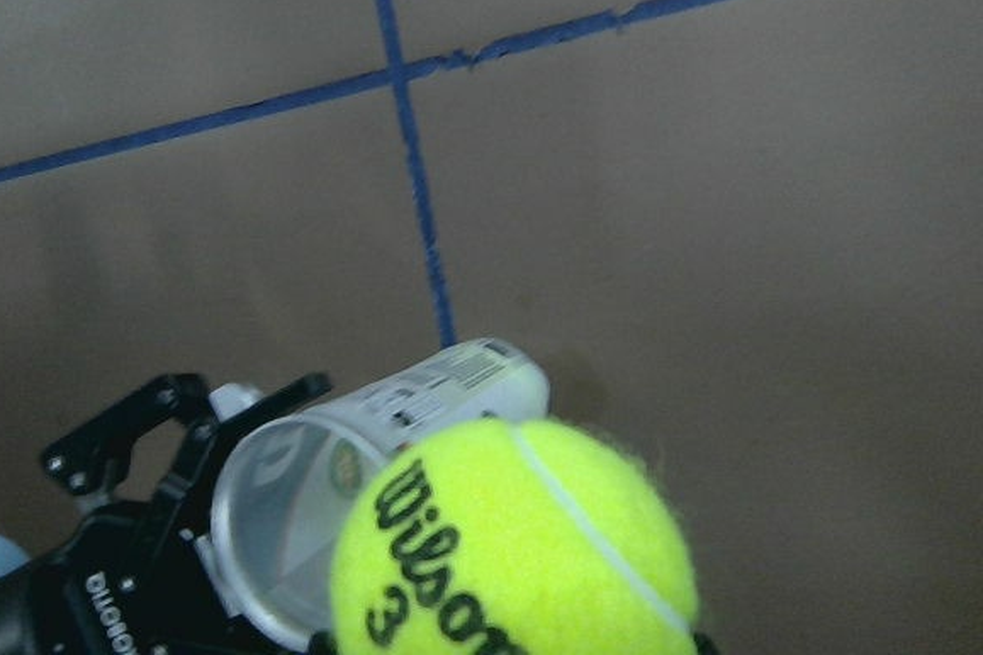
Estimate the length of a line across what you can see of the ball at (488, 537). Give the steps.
Real size ≈ 6.8 cm
Opposite edges: (340, 537), (681, 537)
Size in pixels = 681 - 340 = 341 px
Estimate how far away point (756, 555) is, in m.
0.416
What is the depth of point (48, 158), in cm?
54.7
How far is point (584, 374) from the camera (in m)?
0.438
